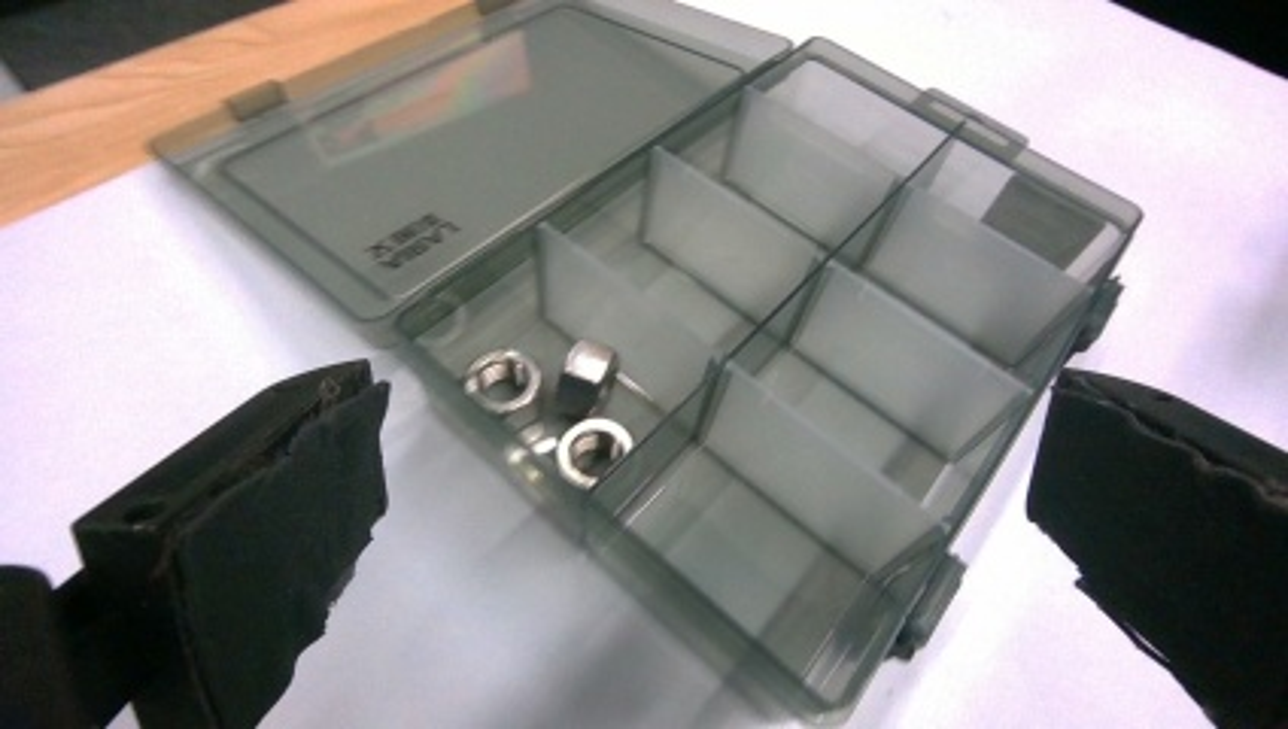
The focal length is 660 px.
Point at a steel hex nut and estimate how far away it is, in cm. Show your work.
Location: (587, 375)
Edge pixels: (573, 418), (597, 346)
Span in pixels = √((597 - 573)² + (418 - 346)²) = 76 px
Actual span ≈ 2.2 cm
Distance from the camera = focal length · actual span / span in pixels = 660 · 2.2 / 76 = 19.1 cm
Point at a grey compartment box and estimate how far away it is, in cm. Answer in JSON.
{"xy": [645, 183], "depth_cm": 21.1}
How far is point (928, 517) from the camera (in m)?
0.143
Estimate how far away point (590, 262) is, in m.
0.171
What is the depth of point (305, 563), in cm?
7.0
